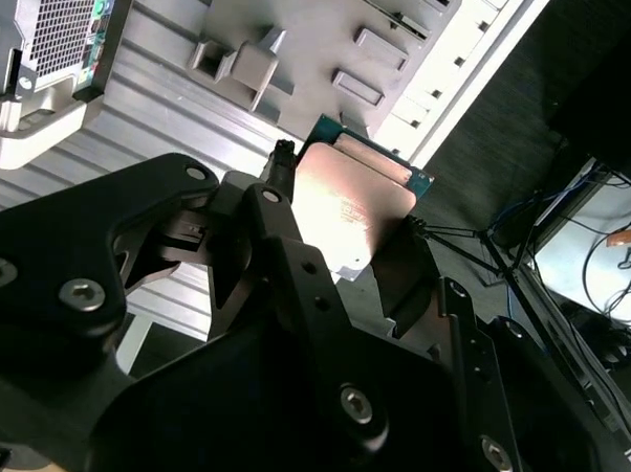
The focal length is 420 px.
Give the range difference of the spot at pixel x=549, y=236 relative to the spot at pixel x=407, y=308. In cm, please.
Roughly 126.6 cm farther from the camera.
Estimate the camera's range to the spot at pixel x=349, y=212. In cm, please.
Approximately 14.5 cm.
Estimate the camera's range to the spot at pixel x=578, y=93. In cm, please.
It's about 123.7 cm away.
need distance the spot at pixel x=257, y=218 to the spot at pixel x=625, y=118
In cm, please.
Looks like 127.9 cm.
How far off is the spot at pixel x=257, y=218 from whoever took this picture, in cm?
Close to 9.8 cm.
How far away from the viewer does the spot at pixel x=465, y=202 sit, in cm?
Close to 148.4 cm.
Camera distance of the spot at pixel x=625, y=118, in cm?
Maybe 104.8 cm.
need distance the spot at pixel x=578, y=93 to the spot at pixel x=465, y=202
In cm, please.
roughly 47.2 cm
